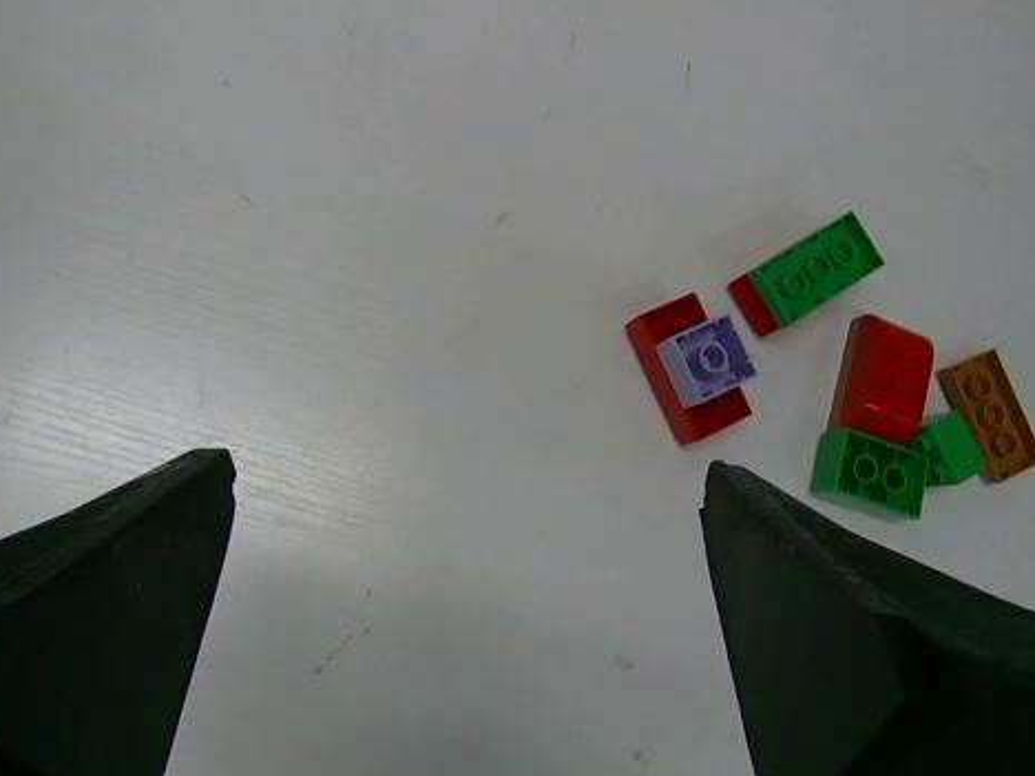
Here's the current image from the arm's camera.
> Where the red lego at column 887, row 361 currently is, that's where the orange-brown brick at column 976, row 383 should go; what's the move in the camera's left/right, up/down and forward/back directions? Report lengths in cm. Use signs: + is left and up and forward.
[6.1, 1.1, -3.2]
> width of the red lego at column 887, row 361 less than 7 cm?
Yes.
